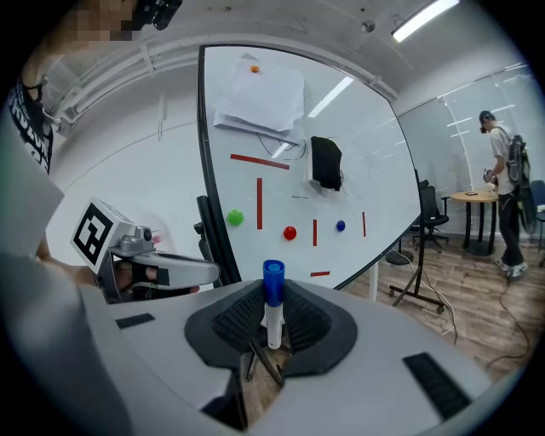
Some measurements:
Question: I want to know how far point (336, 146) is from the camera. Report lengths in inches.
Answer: Roughly 10.8 in

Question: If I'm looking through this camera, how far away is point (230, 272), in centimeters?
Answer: Roughly 23.4 cm

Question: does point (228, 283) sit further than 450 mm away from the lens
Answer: No

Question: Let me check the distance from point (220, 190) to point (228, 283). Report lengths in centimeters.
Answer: Roughly 18.5 cm

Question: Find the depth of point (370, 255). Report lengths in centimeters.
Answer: Roughly 38.1 cm

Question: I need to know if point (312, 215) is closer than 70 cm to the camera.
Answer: Yes

